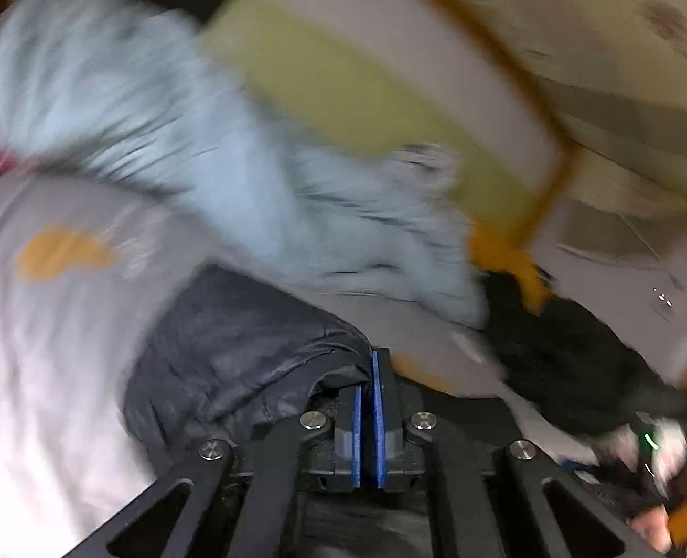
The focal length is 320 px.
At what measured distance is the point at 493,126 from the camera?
1.05m

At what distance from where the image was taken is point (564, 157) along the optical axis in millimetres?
1178

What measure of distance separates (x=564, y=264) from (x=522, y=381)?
76.8 centimetres

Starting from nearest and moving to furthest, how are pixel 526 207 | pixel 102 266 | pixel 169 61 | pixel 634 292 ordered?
pixel 102 266
pixel 169 61
pixel 634 292
pixel 526 207

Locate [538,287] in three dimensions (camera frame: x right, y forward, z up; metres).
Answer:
(0.755, 1.091, -0.038)

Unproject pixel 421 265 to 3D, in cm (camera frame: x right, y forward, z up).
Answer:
(19.2, 78.5, 3.4)

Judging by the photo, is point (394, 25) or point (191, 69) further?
point (394, 25)

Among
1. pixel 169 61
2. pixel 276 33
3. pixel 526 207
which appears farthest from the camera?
pixel 526 207

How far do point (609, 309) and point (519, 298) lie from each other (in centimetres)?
42.6

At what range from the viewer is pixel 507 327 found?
0.81 m

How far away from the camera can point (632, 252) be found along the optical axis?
0.82 m

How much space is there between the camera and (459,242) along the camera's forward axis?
0.80 m

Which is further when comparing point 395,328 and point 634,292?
point 634,292

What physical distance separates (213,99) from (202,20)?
1.452ft

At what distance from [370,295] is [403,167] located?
425 millimetres

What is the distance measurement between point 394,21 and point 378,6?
0.07m

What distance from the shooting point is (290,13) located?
0.68 meters

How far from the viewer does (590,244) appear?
0.99 meters

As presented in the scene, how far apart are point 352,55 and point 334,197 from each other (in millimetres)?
518

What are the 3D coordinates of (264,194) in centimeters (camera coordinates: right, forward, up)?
(-13.5, 52.1, 14.2)

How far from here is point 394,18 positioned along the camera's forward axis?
2.469ft

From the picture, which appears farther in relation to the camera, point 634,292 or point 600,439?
point 634,292

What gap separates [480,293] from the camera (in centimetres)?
101.5
